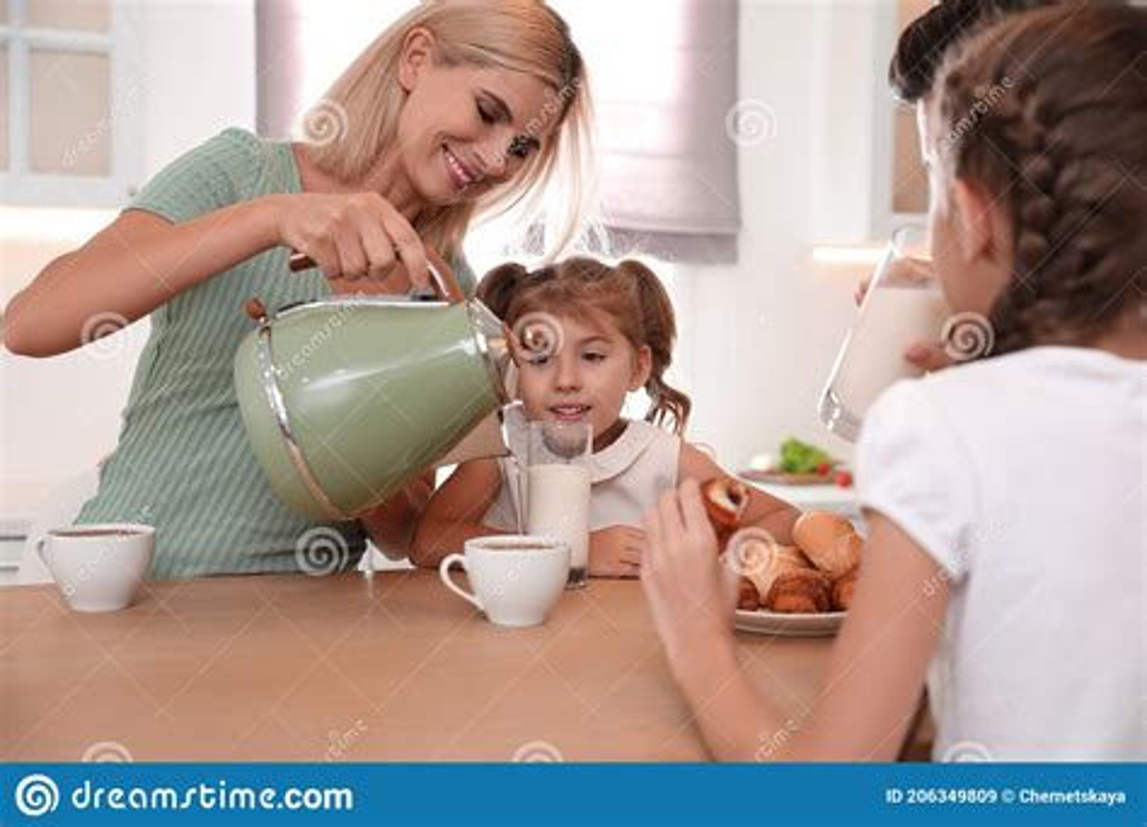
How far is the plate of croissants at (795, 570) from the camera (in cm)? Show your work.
Edge pixels: (726, 557), (859, 557)
True size ≈ 9.8 cm
Apparent size = 859 − 726 = 133 px
Focal length ≈ 1220 px
Depth = focal length × true size / apparent size = 1220 × 9.8 / 133 = 89.9 cm
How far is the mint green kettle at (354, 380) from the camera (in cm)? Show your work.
Edge pixels: (234, 391), (505, 391)
True size ≈ 19.2 cm
Apparent size = 505 − 234 = 271 px
Depth = focal length × true size / apparent size = 1220 × 19.2 / 271 = 86.4 cm
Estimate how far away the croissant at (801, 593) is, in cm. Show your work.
Edge pixels: (764, 599), (830, 599)
True size ≈ 4.8 cm
Apparent size = 830 − 764 = 66 px
Depth = focal length × true size / apparent size = 1220 × 4.8 / 66 = 88.7 cm
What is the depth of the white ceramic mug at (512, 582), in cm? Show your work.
Edge pixels: (439, 575), (568, 575)
True size ≈ 9.3 cm
Apparent size = 568 − 439 = 129 px
Depth = focal length × true size / apparent size = 1220 × 9.3 / 129 = 88.0 cm
